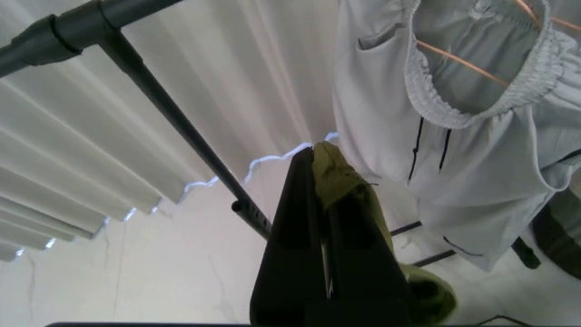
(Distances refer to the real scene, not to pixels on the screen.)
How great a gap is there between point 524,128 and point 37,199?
5.758 ft

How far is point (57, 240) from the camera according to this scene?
66.49 inches

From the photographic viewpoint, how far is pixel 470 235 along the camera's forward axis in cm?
71.7

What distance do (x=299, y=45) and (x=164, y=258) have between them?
1.16m

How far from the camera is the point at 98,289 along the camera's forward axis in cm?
144.0

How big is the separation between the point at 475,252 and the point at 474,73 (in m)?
0.55

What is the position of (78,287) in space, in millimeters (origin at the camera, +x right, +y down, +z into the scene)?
(-1071, 613, 1479)

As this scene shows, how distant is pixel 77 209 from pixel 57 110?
2.209 ft

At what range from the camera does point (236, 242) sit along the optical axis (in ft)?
4.55

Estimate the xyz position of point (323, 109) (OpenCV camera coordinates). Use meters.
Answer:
(0.163, -0.269, 1.388)

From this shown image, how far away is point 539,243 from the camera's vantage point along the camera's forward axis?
1024 millimetres

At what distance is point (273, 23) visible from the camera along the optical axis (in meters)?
0.97

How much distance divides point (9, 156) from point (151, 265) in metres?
0.73

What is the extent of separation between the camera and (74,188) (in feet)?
4.42

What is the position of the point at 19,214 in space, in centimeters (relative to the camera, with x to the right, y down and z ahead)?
(-125.3, 22.2, 134.8)

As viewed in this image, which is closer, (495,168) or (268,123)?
(495,168)

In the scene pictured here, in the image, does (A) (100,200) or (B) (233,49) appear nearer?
(B) (233,49)

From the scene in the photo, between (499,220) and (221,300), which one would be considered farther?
(221,300)

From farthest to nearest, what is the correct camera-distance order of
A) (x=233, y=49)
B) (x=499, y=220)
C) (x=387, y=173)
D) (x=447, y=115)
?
(x=233, y=49) > (x=387, y=173) > (x=499, y=220) > (x=447, y=115)

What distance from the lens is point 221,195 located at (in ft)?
5.11

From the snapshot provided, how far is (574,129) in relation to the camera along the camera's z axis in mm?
350

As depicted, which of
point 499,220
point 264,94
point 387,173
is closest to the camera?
point 499,220

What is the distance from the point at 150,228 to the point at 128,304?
0.38 meters
